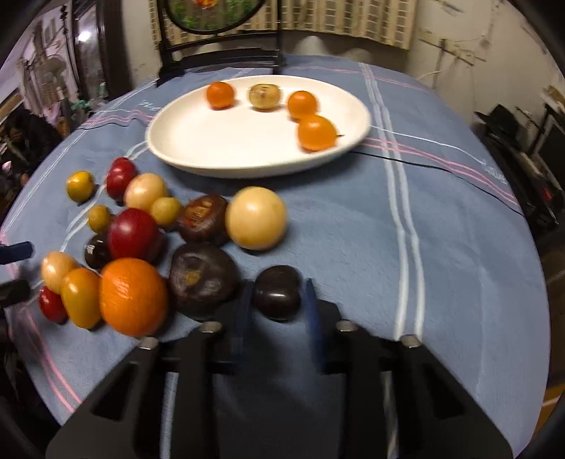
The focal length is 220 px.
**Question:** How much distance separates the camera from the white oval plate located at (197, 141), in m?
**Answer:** About 0.219 meters.

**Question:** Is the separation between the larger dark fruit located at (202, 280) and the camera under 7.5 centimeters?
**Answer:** nope

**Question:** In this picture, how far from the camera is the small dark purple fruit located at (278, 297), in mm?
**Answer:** 106 millimeters or so.

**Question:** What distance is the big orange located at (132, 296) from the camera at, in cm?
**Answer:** The camera is 8.6 centimeters from the big orange located at (132, 296).

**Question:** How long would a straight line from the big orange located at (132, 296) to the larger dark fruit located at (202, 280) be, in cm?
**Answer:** My estimate is 3.8 centimeters.

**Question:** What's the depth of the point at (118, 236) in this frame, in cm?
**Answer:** I'd estimate 11.1 centimeters.

